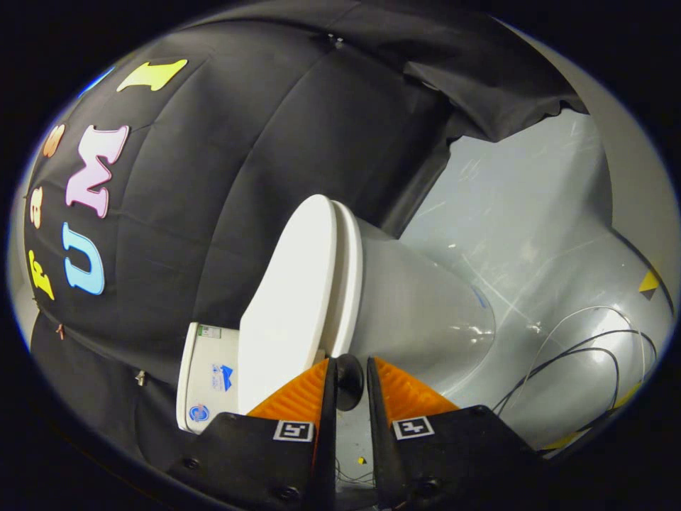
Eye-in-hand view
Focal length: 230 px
[request] Depth reading at the surface at (449, 122)?
[reply] approximately 74.0 centimetres
[request] How far is the surface at (186, 272) from me, looking through this camera?
[reply] approximately 68.9 centimetres
[request] Which is at less depth: the surface at (421, 158) or the surface at (388, 118)?
[reply] the surface at (388, 118)
[request] Tell me how far into the scene the surface at (523, 375) sits, measured from the camera.
[reply] approximately 26.8 centimetres
